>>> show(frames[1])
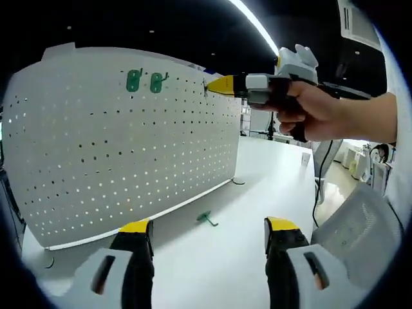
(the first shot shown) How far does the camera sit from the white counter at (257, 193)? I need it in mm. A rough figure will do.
452 millimeters
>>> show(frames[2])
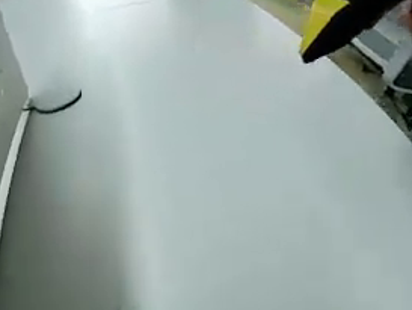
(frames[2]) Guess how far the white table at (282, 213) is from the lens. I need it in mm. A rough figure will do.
197 millimeters
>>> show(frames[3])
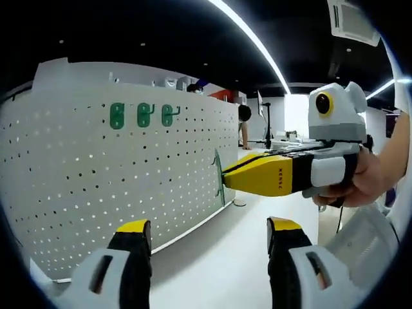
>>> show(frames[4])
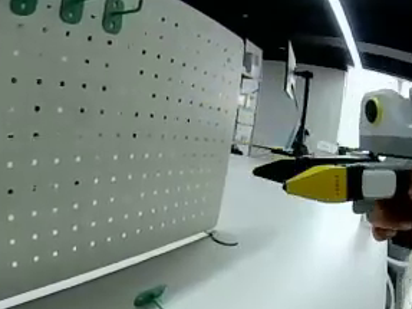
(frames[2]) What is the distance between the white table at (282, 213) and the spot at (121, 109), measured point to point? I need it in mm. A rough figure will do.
170 millimeters
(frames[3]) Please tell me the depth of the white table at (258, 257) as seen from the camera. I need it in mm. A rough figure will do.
246 millimeters
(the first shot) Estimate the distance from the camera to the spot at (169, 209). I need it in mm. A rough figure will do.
341 millimeters
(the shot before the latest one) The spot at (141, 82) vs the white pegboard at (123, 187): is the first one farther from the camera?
Yes
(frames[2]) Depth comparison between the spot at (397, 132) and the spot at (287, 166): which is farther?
The spot at (397, 132)
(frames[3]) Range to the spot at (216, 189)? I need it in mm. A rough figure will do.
427 millimeters
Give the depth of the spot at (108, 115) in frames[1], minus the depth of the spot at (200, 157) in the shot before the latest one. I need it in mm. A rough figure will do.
-167 millimeters
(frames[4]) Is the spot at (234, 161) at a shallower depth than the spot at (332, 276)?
No
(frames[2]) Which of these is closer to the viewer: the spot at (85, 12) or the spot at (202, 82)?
The spot at (202, 82)
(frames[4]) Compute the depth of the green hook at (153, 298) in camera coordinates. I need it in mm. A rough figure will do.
314 millimeters
